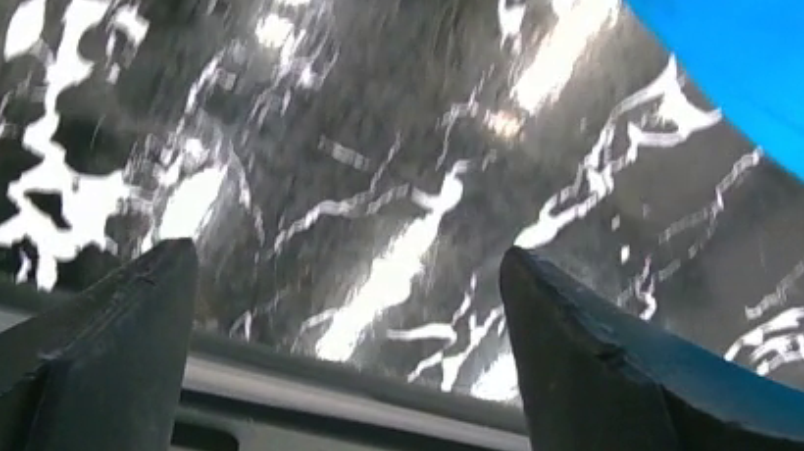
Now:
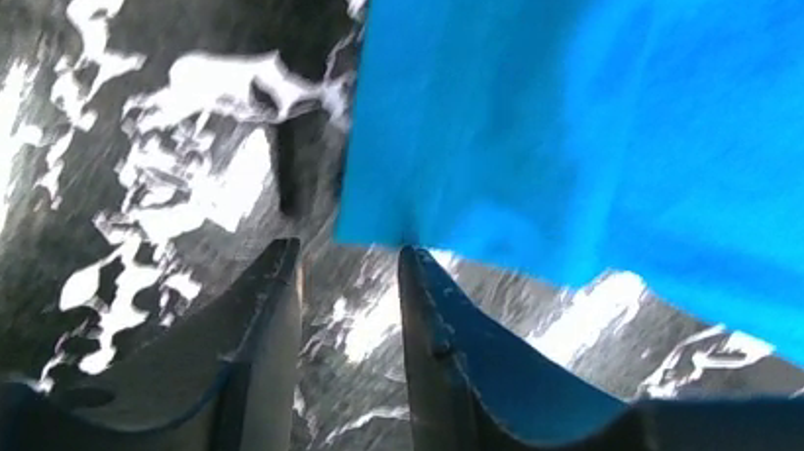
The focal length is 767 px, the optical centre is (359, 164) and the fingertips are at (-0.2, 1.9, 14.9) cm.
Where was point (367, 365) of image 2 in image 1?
[314, 139]
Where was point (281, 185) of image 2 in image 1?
out of view
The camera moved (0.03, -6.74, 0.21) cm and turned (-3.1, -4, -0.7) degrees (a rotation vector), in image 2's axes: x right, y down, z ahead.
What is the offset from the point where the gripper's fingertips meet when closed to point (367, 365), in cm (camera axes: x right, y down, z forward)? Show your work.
In image 1: (314, 139)
Lens distortion: small
Without the rotation = (314, 139) rotated by (3.1, 4, 0.7) degrees = (368, 97)
Disparity in y = 97 - 365 = -268 px
Pixels from centre = 97 - 164 = -67 px
Depth = (focal length * move down - pixels from centre * move ahead) / disparity = (767 * (-6.74) - (-67) * 0.21) / (-268) = (-5169.58 - (-14.07)) / (-268) = -5155.51 / (-268) = 19.2 cm
Right of the camera = (x - centre x) * depth / focal length = (367 - 359) * 19.2 / 767 = 0.2 cm
Down from the camera = (y - centre y) * depth / focal length = (365 - 164) * 19.2 / 767 = 5.0 cm
Offset = (right, down, depth) - fingertips = (0.2, 5.0, 19.2) - (-0.2, 1.9, 14.9) = (0.4, 3.1, 4.3) cm
Between the fingers? no
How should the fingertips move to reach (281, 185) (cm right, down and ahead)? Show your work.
In image 1: out of view, so can't triangulate
Depth ~ 14.7 cm
Right of the camera = (x - centre x) * depth / focal length = (281 - 359) * 14.7 / 767 = -1.5 cm
Down from the camera = (y - centre y) * depth / focal length = (185 - 164) * 14.7 / 767 = 0.4 cm
Offset = (right, down, depth) - fingertips = (-1.5, 0.4, 14.7) - (-0.2, 1.9, 14.9) = (-1.3, -1.5, -0.2) cm
Between the fingers? maybe
